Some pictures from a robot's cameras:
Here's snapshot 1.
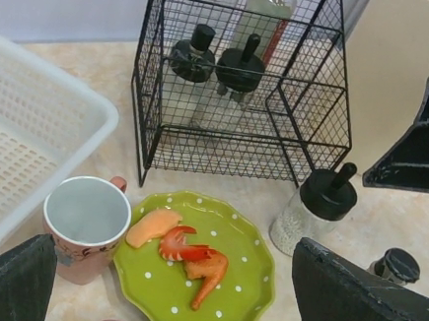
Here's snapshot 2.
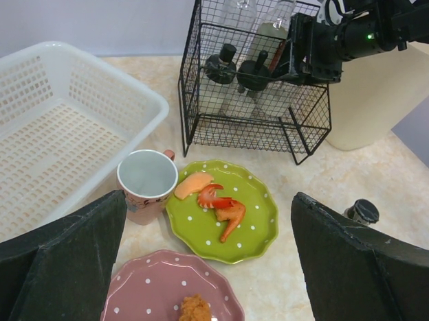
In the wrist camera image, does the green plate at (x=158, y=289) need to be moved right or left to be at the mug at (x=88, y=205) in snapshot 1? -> Left
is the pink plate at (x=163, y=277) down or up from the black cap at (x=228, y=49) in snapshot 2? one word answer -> Down
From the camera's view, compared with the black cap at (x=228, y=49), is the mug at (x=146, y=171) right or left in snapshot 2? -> Left
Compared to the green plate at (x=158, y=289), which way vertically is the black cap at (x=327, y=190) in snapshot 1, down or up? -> Up
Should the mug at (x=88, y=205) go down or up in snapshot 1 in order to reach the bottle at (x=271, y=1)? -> Up
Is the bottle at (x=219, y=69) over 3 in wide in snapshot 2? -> No
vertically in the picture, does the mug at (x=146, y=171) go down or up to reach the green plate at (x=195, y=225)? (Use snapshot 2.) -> Down
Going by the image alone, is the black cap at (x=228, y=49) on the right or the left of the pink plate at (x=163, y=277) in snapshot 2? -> Right
